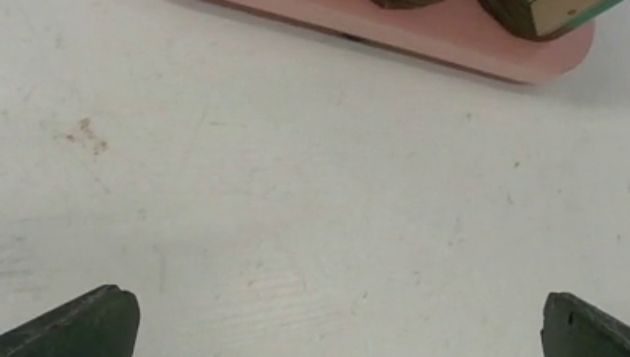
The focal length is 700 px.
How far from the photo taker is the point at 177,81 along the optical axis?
32.7 centimetres

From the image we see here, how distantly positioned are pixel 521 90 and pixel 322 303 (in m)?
0.235

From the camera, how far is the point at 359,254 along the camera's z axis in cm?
34.8

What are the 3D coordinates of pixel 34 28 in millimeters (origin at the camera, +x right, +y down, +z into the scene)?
(-115, -61, 298)

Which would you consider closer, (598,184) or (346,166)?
(346,166)

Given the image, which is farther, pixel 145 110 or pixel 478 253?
pixel 478 253

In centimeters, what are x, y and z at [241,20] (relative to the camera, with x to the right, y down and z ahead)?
(-3.6, -7.9, 36.0)

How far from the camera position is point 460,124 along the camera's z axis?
42.6 centimetres

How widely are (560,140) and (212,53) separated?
0.262m

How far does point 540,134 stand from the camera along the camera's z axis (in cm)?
47.0

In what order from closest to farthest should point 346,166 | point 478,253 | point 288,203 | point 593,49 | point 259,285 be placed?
point 259,285 → point 288,203 → point 346,166 → point 478,253 → point 593,49

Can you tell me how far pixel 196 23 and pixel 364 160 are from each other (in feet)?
0.356

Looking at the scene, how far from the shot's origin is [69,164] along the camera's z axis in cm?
28.5

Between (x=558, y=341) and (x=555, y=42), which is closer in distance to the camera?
(x=558, y=341)

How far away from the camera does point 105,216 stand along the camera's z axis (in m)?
0.285

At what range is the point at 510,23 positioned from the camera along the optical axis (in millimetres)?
426

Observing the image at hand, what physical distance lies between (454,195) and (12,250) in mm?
239

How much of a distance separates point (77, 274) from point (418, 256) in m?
0.177

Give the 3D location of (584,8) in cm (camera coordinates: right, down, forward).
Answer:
(15.9, -10.0, 40.7)

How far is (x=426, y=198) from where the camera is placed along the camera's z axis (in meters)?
0.389

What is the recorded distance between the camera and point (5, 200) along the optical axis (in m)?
0.267

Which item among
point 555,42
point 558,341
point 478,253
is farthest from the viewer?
point 555,42

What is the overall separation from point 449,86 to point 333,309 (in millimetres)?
176
